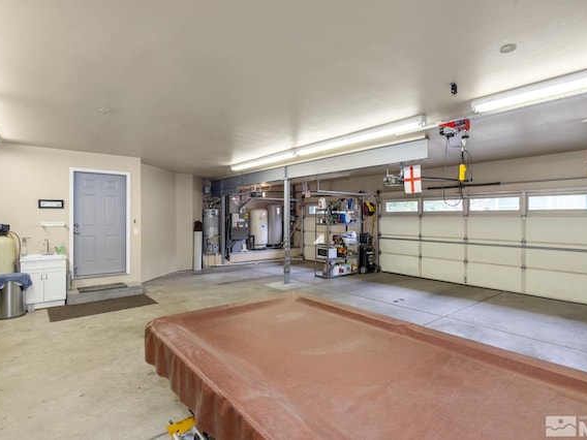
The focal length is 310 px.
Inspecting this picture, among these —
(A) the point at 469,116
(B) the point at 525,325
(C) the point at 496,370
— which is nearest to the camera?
(C) the point at 496,370

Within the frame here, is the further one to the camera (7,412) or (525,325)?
(525,325)

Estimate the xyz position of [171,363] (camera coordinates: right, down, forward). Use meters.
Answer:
(-0.71, 0.83, 1.80)

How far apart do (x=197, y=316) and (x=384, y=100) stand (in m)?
2.92

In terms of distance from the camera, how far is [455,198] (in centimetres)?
748

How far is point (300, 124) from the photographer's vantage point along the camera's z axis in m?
4.30

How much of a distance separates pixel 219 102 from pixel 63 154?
14.3 feet

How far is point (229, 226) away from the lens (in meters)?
10.3

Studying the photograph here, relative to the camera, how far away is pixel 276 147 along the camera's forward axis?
5705 mm

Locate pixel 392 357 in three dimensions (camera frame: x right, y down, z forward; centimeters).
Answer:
(57, 79, 176)

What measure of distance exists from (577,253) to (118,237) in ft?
29.9

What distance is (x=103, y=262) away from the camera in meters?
6.50

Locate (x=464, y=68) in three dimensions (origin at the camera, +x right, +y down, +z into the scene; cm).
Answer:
(149, -132, 265)

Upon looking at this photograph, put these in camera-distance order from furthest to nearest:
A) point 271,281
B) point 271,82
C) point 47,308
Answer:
point 271,281 → point 47,308 → point 271,82

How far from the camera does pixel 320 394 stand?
1.39 metres

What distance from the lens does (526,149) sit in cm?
558

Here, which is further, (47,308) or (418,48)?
(47,308)

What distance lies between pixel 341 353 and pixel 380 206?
777 centimetres

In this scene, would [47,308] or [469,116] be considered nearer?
[469,116]

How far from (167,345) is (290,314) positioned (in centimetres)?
106

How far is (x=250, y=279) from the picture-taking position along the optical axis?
7935 mm

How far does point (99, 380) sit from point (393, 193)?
7.83 meters

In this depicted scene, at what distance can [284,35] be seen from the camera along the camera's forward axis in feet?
7.30
